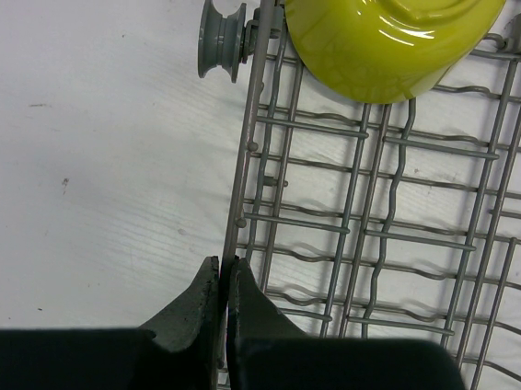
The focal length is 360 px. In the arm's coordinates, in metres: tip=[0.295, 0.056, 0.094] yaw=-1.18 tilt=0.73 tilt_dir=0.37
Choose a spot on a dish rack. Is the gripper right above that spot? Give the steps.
Dish rack: pixel (382, 220)
Spot straight below the gripper: (228, 248)
Error right in the image: about 0.096 m
Error up in the image: about 0.019 m
Image right, in the arm's axes = (cos(yaw), sin(yaw)) = (cos(-1.18), sin(-1.18)) = (0.381, -0.925)
Image up, in the arm's axes = (-sin(yaw), cos(yaw)) = (0.925, 0.381)
Move = error right * image right + error up * image up = 0.096 * (0.381, -0.925) + 0.019 * (0.925, 0.381) = (0.054, -0.082) m
Target = tip + move = (0.295, 0.056) + (0.054, -0.082) = (0.349, -0.026) m
Distance to move = sqrt(0.054^2 + (-0.082)^2) = 0.098 m
Lined up (within 0.02 m)? 0.098 >= 0.02, so no
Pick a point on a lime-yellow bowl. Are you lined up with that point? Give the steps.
Lime-yellow bowl: pixel (378, 51)
Spot straight below the gripper: (228, 248)
Error right in the image: about 0.068 m
Error up in the image: about 0.102 m
Image right, in the arm's axes = (cos(yaw), sin(yaw)) = (cos(-1.18), sin(-1.18)) = (0.381, -0.925)
Image up, in the arm's axes = (-sin(yaw), cos(yaw)) = (0.925, 0.381)
Move = error right * image right + error up * image up = 0.068 * (0.381, -0.925) + 0.102 * (0.925, 0.381) = (0.120, -0.024) m
Target = tip + move = (0.295, 0.056) + (0.120, -0.024) = (0.415, 0.032) m
Distance to move = sqrt(0.120^2 + (-0.024)^2) = 0.122 m
Lined up (within 0.02 m)? 0.122 >= 0.02, so no
